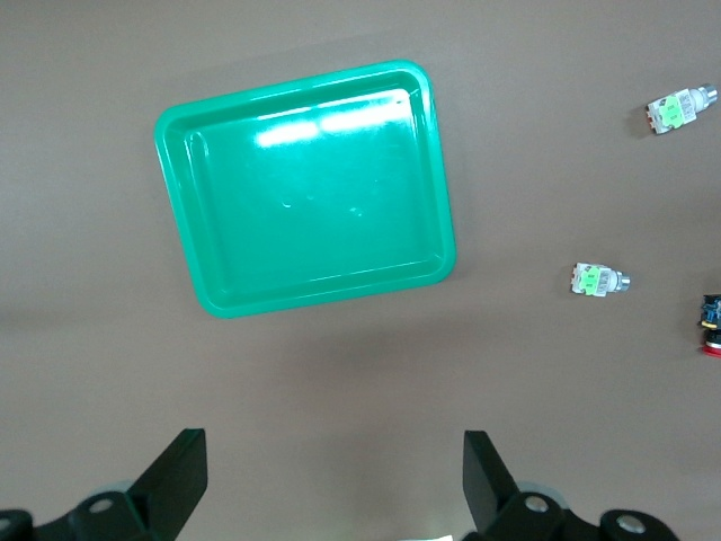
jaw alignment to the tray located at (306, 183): 6 cm left; 14 cm up
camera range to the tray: 55 cm
